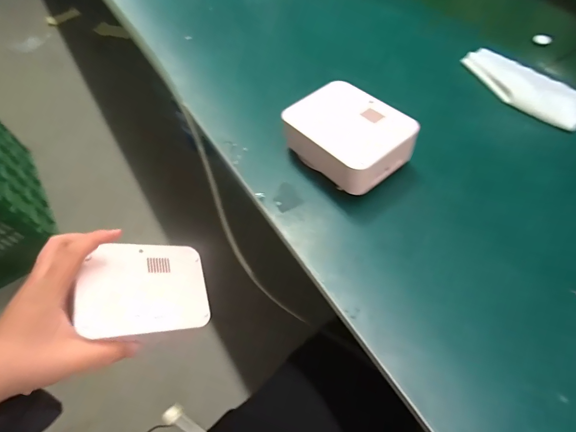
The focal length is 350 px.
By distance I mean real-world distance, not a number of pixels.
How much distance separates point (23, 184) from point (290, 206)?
1.163 m

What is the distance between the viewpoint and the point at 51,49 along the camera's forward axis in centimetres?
179.5

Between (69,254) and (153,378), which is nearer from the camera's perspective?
(69,254)

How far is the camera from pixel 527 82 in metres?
0.451

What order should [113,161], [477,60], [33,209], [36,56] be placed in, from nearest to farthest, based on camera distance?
[477,60]
[33,209]
[113,161]
[36,56]

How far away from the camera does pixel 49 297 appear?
0.303 metres

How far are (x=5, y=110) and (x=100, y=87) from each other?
1.685ft

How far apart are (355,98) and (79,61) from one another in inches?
88.11

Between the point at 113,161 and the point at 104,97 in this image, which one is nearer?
the point at 113,161

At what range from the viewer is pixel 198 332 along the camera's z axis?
1.019 m

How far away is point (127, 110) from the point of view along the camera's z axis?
218.1 cm

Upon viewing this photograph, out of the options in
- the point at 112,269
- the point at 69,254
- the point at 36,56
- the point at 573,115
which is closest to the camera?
the point at 69,254

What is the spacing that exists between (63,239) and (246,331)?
793 mm

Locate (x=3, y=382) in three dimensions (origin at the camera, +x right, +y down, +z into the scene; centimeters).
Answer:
(-22.6, 13.2, 28.0)

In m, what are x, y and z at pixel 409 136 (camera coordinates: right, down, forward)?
(0.126, -0.082, 0.358)

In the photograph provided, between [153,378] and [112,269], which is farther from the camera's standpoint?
[153,378]

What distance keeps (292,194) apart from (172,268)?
158mm

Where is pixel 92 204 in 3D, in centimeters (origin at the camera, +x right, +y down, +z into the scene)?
(-82.1, -5.0, 147.7)

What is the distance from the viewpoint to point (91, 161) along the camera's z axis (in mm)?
1470

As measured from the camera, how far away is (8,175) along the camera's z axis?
110.7 centimetres

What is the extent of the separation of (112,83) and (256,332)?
6.031 feet

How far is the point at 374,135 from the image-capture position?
36.3 centimetres

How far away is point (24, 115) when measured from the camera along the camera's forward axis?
5.798ft
